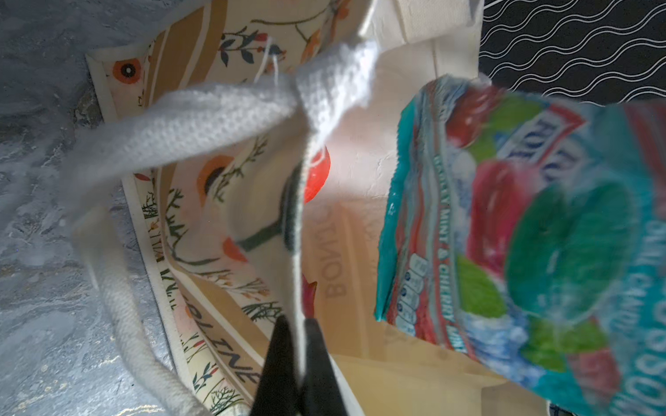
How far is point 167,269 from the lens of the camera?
28.2 cm

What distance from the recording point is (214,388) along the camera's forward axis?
0.31m

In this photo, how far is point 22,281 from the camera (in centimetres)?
20.7

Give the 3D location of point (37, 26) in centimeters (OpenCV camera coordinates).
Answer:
(-26.5, -15.1, 22.7)

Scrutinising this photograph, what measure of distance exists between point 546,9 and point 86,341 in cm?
93.0

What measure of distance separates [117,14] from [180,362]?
0.34 metres

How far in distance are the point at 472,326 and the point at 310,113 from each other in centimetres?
11.1

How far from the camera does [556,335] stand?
108mm

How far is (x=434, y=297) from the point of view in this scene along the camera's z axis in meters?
0.14

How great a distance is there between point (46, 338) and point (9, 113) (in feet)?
0.56

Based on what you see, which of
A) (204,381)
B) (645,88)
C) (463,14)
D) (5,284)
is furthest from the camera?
(645,88)

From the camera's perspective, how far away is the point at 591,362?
104 mm

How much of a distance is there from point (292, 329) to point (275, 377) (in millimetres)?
12

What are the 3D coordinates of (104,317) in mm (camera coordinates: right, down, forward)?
(-199, 88, 242)

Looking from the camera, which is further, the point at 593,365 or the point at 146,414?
the point at 146,414

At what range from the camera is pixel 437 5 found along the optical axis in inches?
6.31

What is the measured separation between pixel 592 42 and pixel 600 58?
0.04 meters

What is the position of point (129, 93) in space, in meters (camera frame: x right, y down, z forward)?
(-0.208, -0.109, 0.274)

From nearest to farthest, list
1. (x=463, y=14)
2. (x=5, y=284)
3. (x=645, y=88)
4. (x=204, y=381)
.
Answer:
(x=463, y=14) < (x=5, y=284) < (x=204, y=381) < (x=645, y=88)

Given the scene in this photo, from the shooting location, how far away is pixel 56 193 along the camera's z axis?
0.742 ft

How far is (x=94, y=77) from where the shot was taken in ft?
0.84

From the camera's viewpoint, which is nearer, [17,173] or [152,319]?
[17,173]

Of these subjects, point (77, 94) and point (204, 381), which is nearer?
point (77, 94)
